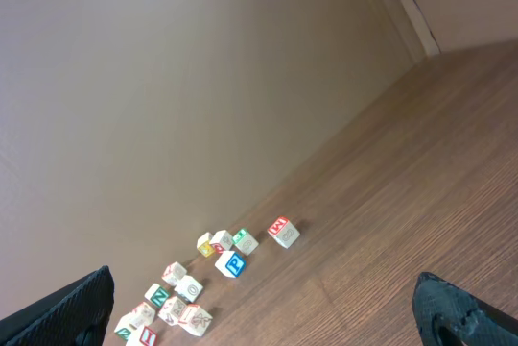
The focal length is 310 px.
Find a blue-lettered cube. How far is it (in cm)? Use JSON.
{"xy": [229, 263], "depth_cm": 48.8}
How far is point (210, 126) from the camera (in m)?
0.594
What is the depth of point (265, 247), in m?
0.499
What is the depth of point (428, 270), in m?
0.286
